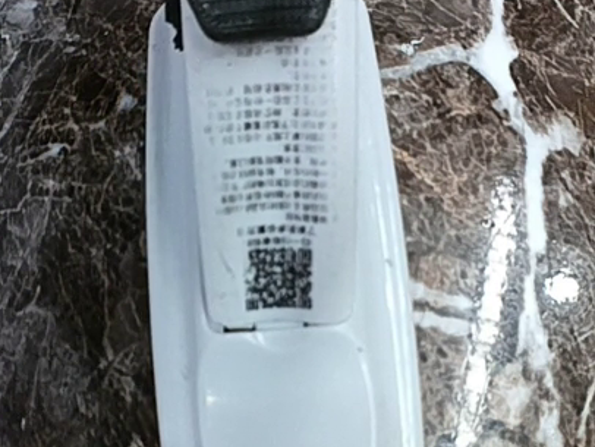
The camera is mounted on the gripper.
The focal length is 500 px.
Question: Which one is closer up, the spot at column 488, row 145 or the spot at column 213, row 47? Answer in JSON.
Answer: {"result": "spot at column 213, row 47"}

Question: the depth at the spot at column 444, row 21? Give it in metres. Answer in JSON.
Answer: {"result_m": 0.124}

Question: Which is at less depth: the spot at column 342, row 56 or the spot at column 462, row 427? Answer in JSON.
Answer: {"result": "spot at column 342, row 56"}

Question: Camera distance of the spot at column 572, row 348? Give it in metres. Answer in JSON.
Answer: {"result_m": 0.102}

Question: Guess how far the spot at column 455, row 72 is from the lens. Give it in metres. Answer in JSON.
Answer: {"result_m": 0.119}

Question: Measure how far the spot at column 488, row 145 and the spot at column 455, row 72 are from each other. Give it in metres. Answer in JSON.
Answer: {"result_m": 0.021}

